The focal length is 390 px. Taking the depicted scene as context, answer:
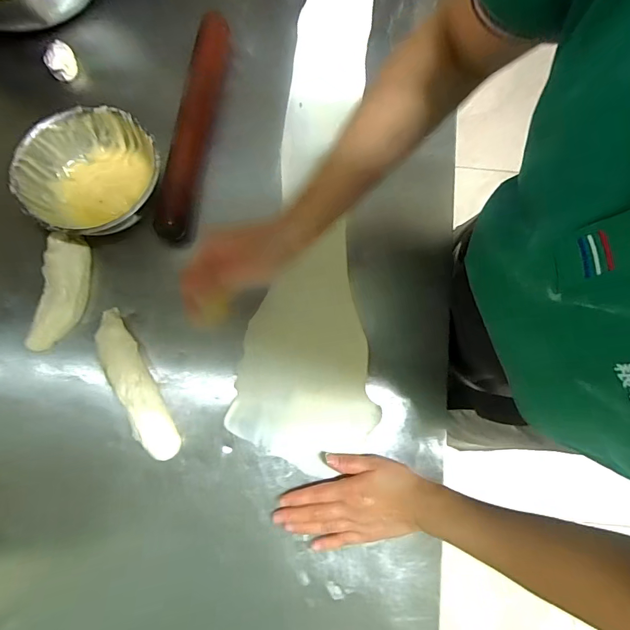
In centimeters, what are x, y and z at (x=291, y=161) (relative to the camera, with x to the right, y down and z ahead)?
(-3.1, -20.8, 52.4)

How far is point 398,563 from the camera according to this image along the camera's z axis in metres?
0.447

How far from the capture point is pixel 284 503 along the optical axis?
0.445 m

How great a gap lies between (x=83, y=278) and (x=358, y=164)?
374mm

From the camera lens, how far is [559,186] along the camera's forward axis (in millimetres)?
213

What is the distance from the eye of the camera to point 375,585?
1.463 ft

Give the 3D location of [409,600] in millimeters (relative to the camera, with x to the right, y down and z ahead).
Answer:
(108, 326, 444)

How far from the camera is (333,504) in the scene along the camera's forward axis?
43.4cm

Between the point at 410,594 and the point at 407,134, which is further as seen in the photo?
the point at 410,594

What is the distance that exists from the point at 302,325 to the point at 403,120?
26.0cm

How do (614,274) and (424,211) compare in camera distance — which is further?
(424,211)

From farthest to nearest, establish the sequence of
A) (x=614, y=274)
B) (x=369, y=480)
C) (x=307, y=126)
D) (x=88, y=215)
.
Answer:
(x=307, y=126) → (x=88, y=215) → (x=369, y=480) → (x=614, y=274)

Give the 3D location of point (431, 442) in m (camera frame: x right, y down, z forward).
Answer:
(0.143, 0.157, 0.476)

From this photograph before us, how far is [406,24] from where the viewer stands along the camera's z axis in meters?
0.562

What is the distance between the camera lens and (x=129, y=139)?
1.634ft

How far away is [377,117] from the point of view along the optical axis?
340 millimetres

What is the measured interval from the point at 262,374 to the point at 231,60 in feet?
1.466

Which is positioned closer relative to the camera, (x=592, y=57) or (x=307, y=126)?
(x=592, y=57)

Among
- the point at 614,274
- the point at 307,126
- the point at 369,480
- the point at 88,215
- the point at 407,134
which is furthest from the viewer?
the point at 307,126

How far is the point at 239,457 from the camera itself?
0.465m

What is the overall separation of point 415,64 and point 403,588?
53.9cm

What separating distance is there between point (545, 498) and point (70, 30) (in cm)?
110.2

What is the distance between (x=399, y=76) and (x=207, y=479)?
0.467 metres
